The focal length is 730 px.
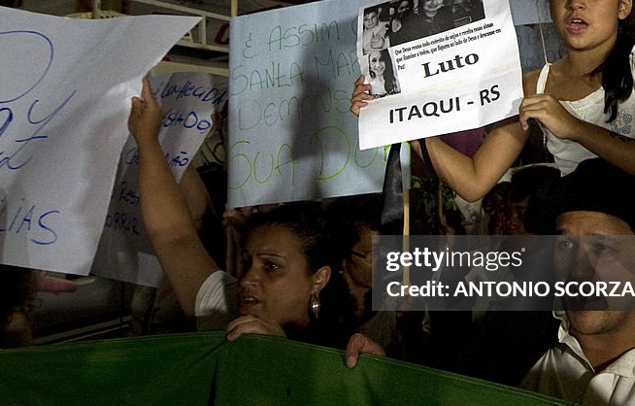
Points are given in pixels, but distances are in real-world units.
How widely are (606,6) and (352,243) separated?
43.0 inches

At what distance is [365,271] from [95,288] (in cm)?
327

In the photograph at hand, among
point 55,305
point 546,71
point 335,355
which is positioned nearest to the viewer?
point 335,355

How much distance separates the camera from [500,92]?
1.66 metres

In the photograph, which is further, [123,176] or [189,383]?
[123,176]

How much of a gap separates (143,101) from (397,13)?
742 mm

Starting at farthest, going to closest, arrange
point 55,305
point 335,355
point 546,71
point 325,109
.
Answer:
1. point 55,305
2. point 325,109
3. point 546,71
4. point 335,355

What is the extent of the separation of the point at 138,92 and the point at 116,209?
575 mm

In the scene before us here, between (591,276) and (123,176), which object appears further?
(123,176)

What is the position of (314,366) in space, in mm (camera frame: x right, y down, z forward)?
(-7, 300, 1363)

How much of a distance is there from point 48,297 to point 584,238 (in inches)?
162

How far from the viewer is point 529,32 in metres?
2.68

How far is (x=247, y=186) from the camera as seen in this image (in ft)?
7.67

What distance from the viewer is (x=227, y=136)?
263 centimetres

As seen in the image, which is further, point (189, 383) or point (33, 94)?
point (33, 94)

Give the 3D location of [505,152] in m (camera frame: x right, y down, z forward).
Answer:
(0.45, -0.12, 1.79)

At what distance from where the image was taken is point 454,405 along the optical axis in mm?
1186

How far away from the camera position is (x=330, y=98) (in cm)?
228

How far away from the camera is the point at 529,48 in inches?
107

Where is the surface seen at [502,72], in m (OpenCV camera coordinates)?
(0.42, -0.30, 1.67)

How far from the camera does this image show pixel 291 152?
229cm

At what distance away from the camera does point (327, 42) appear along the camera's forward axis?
2.28 metres

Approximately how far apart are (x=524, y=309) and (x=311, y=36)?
1123 millimetres
